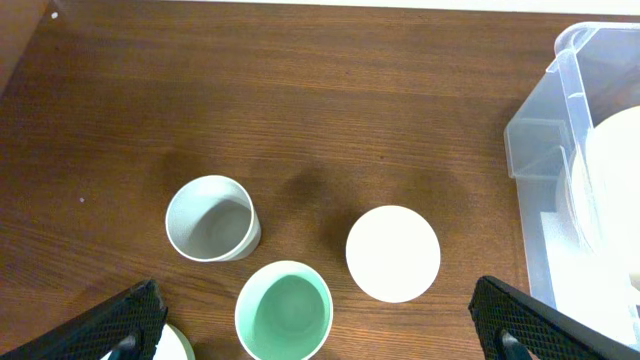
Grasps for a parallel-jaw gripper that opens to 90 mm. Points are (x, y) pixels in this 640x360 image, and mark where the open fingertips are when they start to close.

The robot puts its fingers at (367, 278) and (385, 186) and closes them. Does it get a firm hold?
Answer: No

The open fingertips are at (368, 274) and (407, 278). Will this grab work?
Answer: No

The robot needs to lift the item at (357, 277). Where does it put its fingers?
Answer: [[354, 219], [423, 296]]

